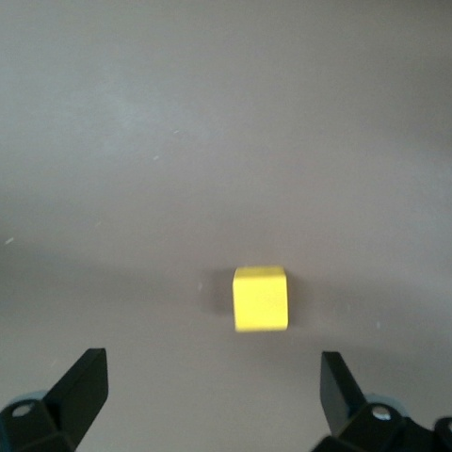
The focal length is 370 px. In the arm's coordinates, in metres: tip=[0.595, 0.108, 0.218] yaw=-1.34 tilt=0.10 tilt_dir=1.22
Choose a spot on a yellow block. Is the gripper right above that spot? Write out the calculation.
Yellow block: pixel (259, 286)
Going straight down, the gripper lands at: (244, 278)
Error right in the image ≈ 0.015 m
Error up in the image ≈ -0.007 m
Image right, in the arm's axes = (cos(yaw), sin(yaw)) = (cos(-1.34), sin(-1.34)) = (0.229, -0.973)
Image up, in the arm's axes = (-sin(yaw), cos(yaw)) = (0.973, 0.229)
Move = error right × image right + error up × image up = 0.015 × (0.229, -0.973) + (-0.007) × (0.973, 0.229) = (-0.003, -0.016) m
New position = tip + move = (0.595, 0.108) + (-0.003, -0.016) = (0.592, 0.092) m
Distance to move = √((-0.003)² + (-0.016)²) = 0.016 m
Lined up (within 0.02 m)? 0.016 < 0.02, so yes
